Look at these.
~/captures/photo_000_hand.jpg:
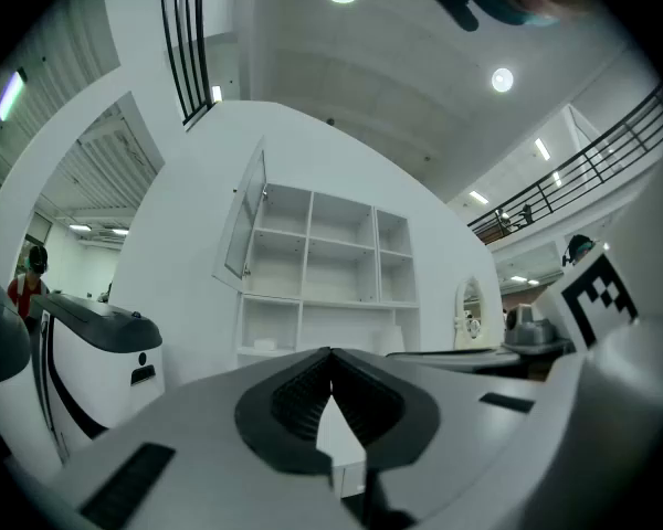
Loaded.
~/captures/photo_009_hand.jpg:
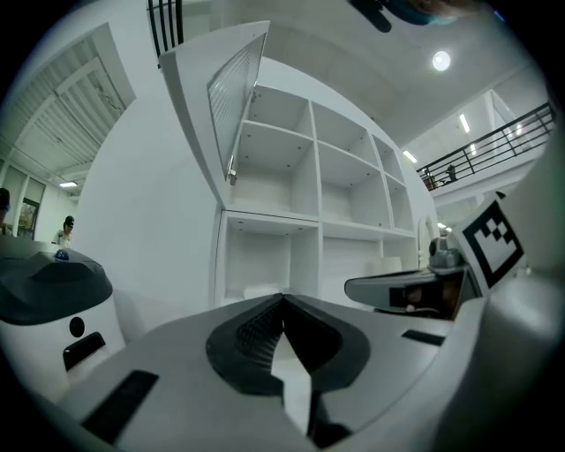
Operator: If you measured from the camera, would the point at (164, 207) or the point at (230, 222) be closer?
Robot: The point at (230, 222)
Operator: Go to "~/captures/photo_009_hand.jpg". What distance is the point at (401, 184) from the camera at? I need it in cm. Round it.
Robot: 64 cm
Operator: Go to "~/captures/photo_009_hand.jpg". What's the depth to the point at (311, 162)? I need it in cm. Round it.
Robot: 46 cm
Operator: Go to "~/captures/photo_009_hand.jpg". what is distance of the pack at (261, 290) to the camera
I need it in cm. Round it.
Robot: 36 cm
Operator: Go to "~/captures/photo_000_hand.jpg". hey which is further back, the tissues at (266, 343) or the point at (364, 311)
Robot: The point at (364, 311)
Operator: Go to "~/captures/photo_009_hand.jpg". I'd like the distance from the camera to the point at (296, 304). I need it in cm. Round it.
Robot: 9 cm
